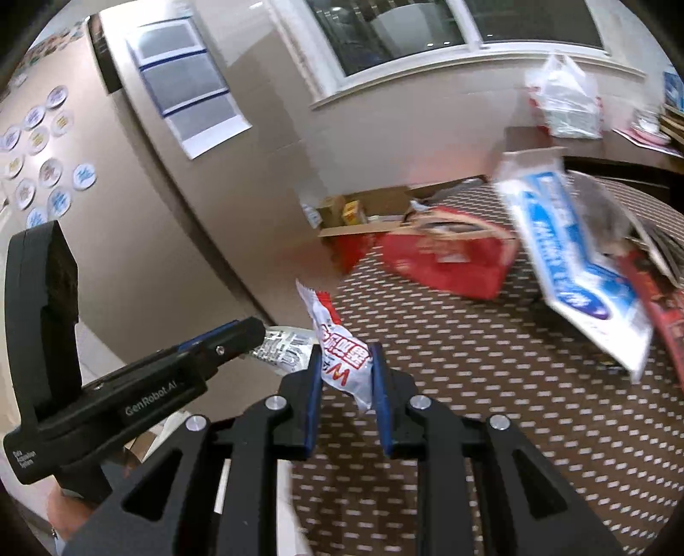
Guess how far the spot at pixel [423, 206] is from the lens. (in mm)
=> 1008mm
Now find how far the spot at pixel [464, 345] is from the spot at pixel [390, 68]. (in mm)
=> 1287mm
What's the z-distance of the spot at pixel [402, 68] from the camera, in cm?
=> 86.5cm
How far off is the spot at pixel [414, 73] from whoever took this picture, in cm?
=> 78.9cm
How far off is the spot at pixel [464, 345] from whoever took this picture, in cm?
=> 17.9cm
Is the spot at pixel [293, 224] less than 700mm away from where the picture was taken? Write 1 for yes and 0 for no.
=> 0
